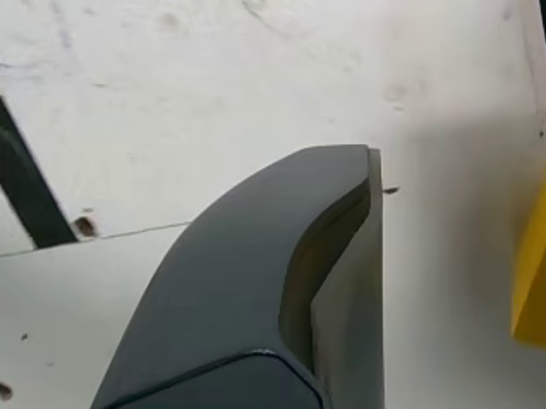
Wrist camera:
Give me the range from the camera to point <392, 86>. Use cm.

Roughly 19.2 centimetres

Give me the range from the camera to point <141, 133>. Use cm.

Roughly 22.5 centimetres

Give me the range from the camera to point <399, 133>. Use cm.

Roughly 19.8 centimetres

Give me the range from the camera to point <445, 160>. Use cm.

Roughly 19.7 centimetres

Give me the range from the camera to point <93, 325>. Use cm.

Roughly 27.1 centimetres

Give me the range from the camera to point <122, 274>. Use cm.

Roughly 25.5 centimetres

